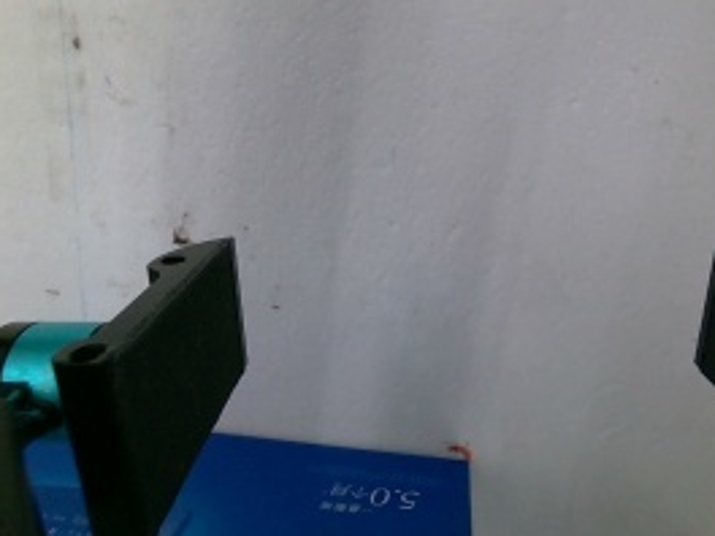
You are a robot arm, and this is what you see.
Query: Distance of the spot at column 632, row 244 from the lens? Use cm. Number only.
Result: 19.9
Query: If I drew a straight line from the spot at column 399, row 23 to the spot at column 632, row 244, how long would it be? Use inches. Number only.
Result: 4.4
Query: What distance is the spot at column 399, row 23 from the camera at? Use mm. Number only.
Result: 193
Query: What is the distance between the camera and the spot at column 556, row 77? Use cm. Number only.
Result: 18.9
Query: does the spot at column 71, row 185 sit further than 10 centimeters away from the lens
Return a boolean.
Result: true
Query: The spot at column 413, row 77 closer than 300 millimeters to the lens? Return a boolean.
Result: true
